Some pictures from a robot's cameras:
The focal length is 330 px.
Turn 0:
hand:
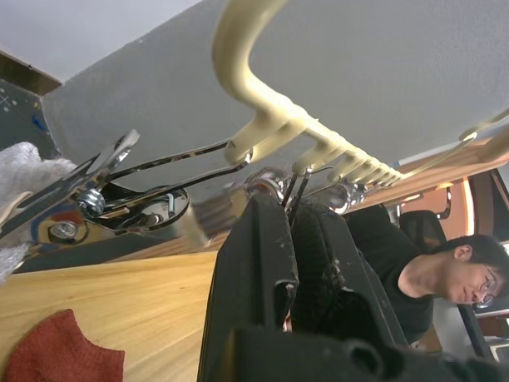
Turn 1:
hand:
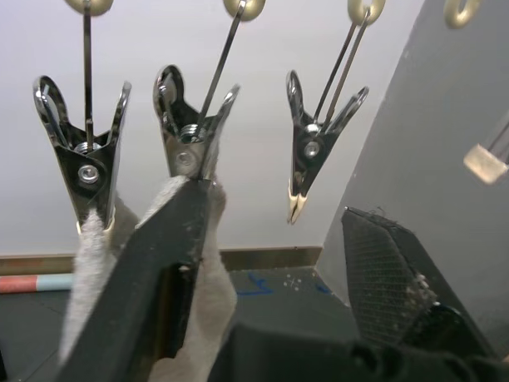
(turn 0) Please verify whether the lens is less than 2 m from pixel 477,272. Yes.
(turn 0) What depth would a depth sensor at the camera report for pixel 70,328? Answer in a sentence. Pixel 70,328 is at a depth of 0.238 m.
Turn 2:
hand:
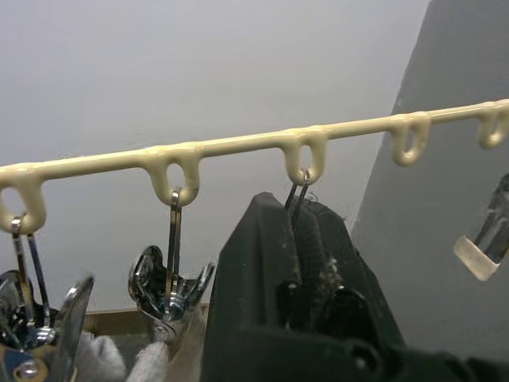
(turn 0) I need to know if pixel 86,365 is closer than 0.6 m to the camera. Yes.
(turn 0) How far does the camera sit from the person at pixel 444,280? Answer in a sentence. The distance between the lens and the person at pixel 444,280 is 0.903 m.
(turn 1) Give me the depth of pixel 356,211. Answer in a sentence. Pixel 356,211 sits 0.104 m from the camera.
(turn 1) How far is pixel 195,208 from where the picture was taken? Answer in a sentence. Pixel 195,208 sits 0.082 m from the camera.
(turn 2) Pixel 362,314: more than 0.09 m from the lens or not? No.
